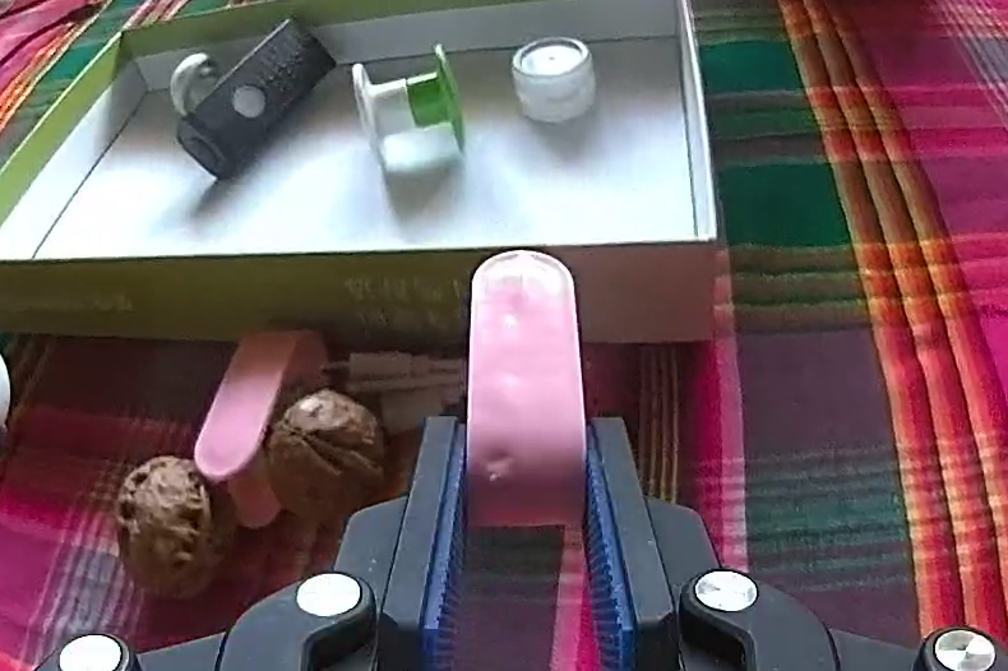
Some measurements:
**Question:** Sorting objects by depth in ascending order, with depth measured from the camera, which comes last, the spool or the pink clip?
**Answer:** The spool.

**Question:** Sorting detections by x ascending, would the tray at (318, 290) come after or before an object sitting exactly at the image centre?
**Answer:** Before.

**Question:** Ranking the objects by how close they appear to the image's bottom edge, closest first, does the spool rank above the pink clip?
**Answer:** No.

